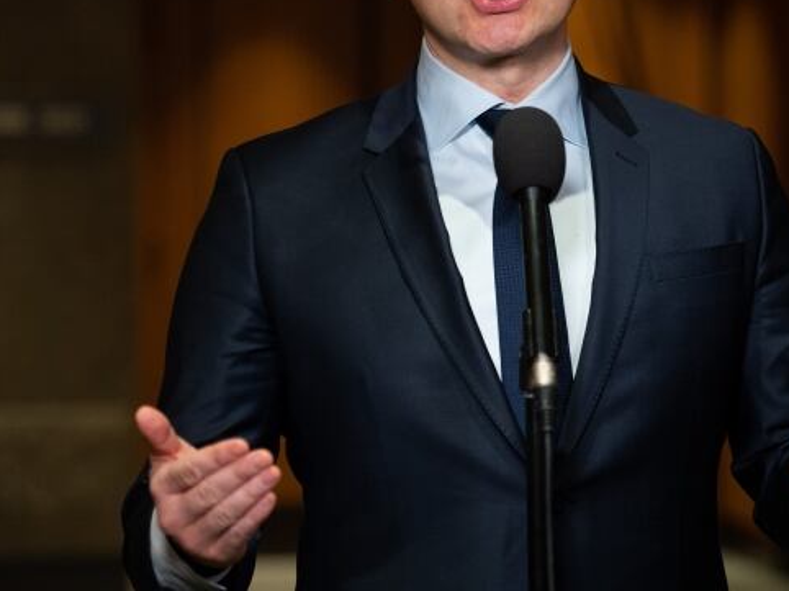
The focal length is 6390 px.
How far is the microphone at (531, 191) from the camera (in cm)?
418.6
